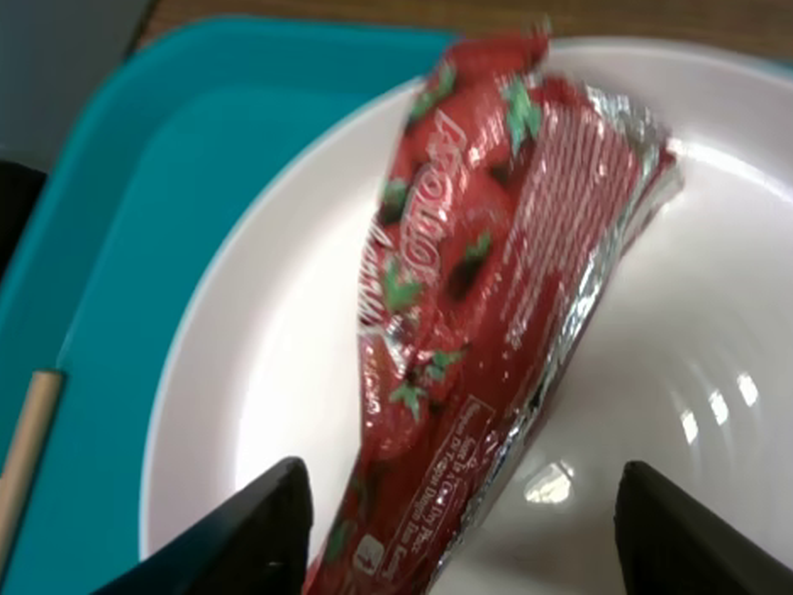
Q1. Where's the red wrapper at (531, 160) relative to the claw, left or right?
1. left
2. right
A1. 2

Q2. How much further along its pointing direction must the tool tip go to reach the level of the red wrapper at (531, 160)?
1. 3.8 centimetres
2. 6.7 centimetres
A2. 1

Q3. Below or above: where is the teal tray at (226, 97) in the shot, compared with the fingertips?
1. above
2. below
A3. 1

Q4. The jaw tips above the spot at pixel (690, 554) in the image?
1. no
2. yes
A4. 2

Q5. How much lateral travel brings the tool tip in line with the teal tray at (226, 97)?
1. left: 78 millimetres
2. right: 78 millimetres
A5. 1

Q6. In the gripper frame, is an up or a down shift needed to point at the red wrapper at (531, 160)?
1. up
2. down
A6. 1

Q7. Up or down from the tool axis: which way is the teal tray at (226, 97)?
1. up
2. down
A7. 1

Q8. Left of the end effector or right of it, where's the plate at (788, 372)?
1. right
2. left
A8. 1

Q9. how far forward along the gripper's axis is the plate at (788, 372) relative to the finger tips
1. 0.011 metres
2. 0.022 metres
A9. 2

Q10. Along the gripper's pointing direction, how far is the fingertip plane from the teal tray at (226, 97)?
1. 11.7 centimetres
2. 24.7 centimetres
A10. 1

